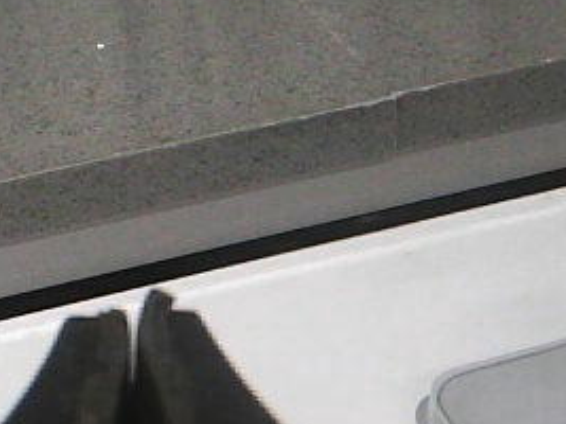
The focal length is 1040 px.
At what distance from the camera does pixel [30, 73] appear? (in mm)
Answer: 660
What is the true 3D distance from pixel [556, 168] to pixel [130, 202]? (in mm)
Answer: 282
Can you tell how far pixel [130, 202] is from the camera? (in mm)
Answer: 586
farther from camera: pixel [531, 26] than pixel [552, 401]?
Answer: Yes.
